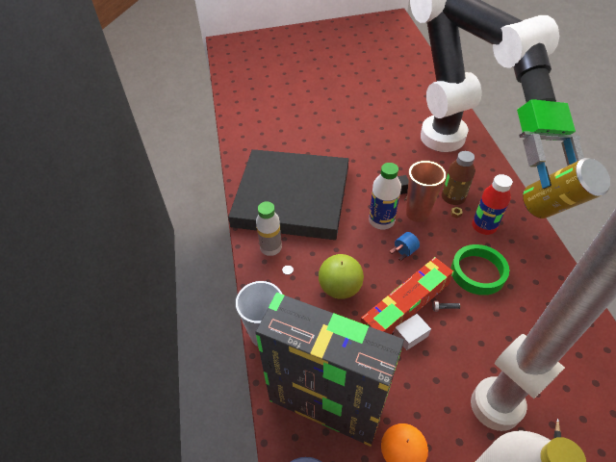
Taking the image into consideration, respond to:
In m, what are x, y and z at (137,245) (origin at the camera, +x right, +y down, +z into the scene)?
(-0.500, 0.044, 1.400)

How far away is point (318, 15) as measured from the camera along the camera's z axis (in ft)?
4.889

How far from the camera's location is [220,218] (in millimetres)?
2168

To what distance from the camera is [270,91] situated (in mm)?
1278

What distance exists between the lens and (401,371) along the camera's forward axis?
2.618 feet

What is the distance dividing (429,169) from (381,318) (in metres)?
0.313

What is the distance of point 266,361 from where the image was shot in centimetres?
64.3

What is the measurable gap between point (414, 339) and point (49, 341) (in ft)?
1.895

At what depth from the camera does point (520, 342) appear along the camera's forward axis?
2.082 ft

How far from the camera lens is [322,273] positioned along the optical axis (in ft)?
2.782

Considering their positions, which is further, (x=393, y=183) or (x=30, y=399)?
(x=393, y=183)

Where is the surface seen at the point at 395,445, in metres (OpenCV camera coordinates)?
(0.118, 0.291, 0.674)

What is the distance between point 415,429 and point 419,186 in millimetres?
421

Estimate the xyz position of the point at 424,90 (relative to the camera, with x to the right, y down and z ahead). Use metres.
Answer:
(0.295, -0.355, 1.264)

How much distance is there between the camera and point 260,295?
79.9 cm

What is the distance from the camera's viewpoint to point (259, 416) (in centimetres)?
75.2

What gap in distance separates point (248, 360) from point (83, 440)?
1.032 ft

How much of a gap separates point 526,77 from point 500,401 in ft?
1.874

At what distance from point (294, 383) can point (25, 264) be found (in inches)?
16.95
